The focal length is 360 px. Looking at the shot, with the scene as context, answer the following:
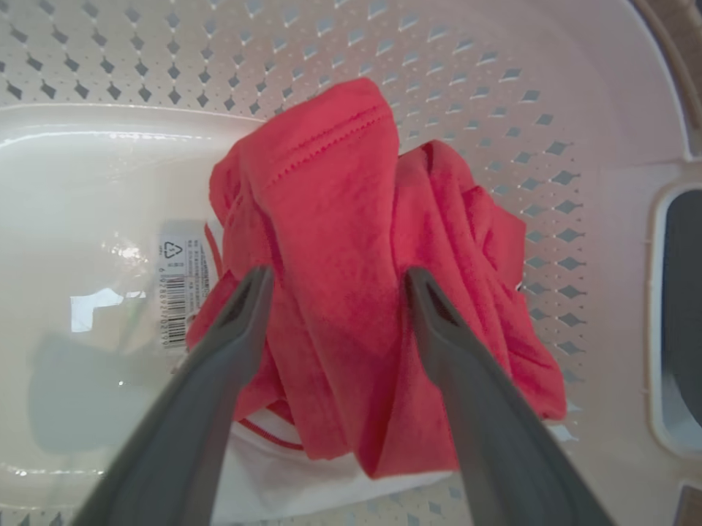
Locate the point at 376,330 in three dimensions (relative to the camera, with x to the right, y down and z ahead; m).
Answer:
(0.008, 0.020, 0.103)

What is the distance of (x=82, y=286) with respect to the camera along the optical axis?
17.7 centimetres

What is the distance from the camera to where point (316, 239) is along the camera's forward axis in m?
0.106

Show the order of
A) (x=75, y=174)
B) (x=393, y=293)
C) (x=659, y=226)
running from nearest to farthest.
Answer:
(x=393, y=293) < (x=659, y=226) < (x=75, y=174)

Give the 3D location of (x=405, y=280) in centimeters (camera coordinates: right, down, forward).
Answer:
(1.6, 0.5, 10.3)

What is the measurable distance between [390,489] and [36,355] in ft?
0.606

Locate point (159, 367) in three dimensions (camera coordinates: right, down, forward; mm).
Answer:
(-100, 55, 187)

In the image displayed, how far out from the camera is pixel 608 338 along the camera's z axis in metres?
0.142

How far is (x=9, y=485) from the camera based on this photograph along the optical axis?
0.529 feet

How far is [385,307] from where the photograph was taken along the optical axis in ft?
0.338

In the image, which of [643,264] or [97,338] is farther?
[97,338]

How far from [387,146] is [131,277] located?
153 millimetres

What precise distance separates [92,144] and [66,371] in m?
0.114

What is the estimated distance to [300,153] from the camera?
10.9 centimetres

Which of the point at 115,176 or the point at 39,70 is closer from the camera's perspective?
the point at 39,70

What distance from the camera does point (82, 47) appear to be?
12.1cm

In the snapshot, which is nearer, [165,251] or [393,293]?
[393,293]

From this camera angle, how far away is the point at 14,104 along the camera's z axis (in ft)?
0.472

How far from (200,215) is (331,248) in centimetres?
12.0

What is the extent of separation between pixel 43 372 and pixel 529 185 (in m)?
0.249

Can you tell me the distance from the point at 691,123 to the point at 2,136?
276 mm

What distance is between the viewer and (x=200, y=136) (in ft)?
0.612

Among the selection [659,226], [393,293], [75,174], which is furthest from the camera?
[75,174]
